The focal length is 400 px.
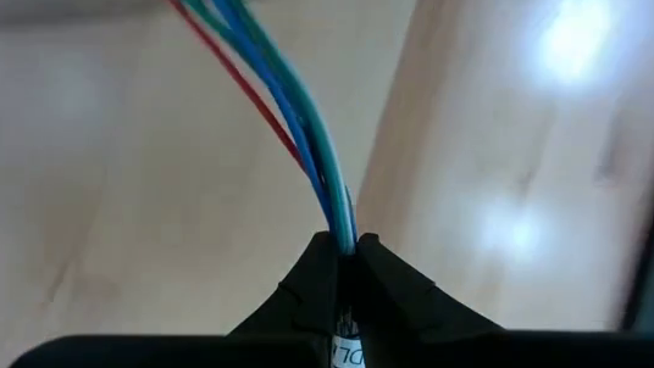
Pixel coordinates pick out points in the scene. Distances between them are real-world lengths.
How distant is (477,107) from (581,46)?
0.247ft

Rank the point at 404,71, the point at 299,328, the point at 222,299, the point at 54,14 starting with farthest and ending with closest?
the point at 404,71
the point at 222,299
the point at 54,14
the point at 299,328

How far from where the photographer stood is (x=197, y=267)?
5.80 inches

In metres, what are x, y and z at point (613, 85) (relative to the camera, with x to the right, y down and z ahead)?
(0.159, -0.055, 0.224)

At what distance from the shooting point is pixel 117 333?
0.14m

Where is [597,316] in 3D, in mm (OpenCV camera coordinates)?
(159, 78, 233)

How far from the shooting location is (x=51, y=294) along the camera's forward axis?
0.13 metres

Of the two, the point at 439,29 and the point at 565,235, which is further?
the point at 565,235

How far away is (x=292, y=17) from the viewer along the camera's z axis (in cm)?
15.4

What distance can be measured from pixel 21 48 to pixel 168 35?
0.04 m

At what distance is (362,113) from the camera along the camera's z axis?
0.17 meters

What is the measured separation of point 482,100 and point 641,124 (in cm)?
11.7

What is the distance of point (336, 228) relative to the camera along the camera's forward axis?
0.312ft

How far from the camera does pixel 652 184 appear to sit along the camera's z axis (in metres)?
0.24

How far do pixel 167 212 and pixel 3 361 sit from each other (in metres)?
0.07

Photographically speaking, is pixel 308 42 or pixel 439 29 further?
pixel 439 29

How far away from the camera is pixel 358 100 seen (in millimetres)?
168

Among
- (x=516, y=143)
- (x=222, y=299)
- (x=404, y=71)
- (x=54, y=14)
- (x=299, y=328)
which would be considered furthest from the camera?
(x=516, y=143)

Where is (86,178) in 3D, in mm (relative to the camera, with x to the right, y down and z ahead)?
(-82, -2, 131)

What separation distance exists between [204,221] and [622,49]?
241 millimetres

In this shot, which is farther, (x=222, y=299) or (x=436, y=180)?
(x=436, y=180)

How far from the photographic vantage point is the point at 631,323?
247 millimetres

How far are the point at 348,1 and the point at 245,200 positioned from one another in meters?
0.09
